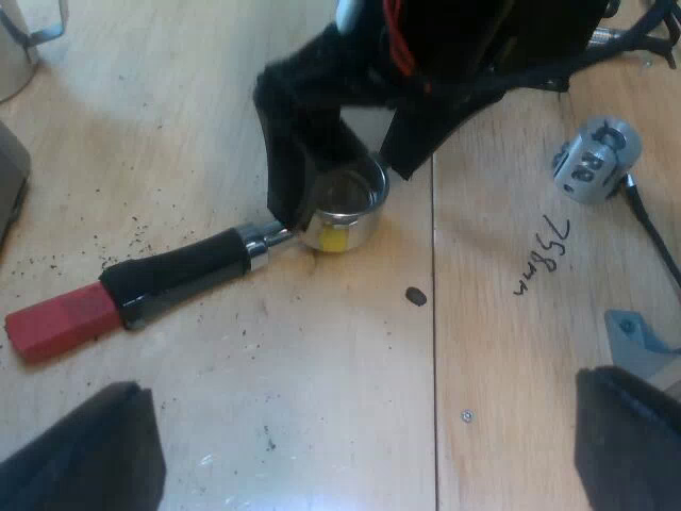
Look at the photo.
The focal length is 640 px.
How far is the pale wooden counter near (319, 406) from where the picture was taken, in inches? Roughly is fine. 13
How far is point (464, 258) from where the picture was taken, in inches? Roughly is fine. 15
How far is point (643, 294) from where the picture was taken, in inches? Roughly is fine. 15
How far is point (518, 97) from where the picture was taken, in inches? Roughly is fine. 18
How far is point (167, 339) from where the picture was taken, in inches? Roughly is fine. 13
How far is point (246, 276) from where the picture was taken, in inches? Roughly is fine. 14
